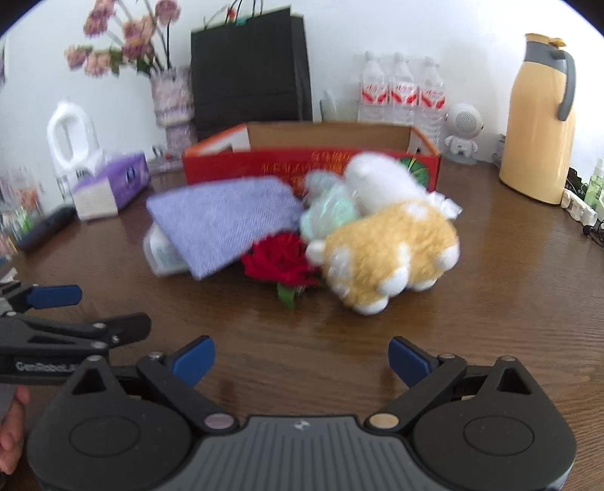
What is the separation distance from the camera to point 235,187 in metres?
0.26

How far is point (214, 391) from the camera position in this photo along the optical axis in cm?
15.3

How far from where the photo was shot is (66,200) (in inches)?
16.45

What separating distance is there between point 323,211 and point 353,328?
0.09m

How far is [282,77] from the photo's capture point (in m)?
0.46

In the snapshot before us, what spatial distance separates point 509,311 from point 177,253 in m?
0.27

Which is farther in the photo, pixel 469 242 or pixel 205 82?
pixel 205 82

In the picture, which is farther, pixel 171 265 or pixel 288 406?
pixel 171 265

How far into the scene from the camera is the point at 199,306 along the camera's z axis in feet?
0.69

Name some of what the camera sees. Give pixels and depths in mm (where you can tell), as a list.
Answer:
- purple tissue box [113,185]: 360 mm
- yellow thermos [536,121]
- purple cloth pouch [222,219]: 222 mm
- red cardboard box [313,166]
- small speaker [462,132]: 466 mm
- black bag [249,71]: 466 mm

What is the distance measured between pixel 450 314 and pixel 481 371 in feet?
0.40

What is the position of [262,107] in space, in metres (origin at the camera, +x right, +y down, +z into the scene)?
(-0.082, -0.344, 0.510)

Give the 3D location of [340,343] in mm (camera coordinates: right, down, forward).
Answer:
(24, 46, 177)

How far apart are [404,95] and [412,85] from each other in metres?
0.03

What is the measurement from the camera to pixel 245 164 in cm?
32.2

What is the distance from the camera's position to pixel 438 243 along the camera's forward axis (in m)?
0.17

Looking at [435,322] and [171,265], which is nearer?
[435,322]

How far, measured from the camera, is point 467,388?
0.08m
